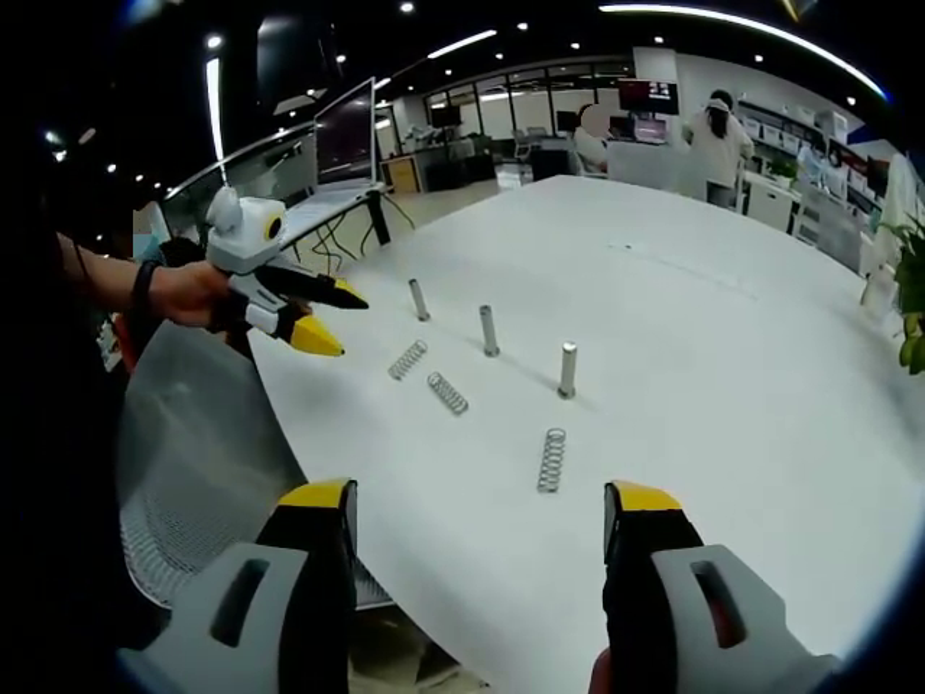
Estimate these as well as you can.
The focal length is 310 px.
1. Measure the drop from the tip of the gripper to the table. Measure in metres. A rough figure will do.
0.09 m
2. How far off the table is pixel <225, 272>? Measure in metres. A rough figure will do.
0.18 m
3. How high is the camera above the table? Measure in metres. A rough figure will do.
0.22 m
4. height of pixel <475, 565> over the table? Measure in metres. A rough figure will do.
0.00 m
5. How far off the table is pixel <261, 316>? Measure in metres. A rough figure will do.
0.13 m
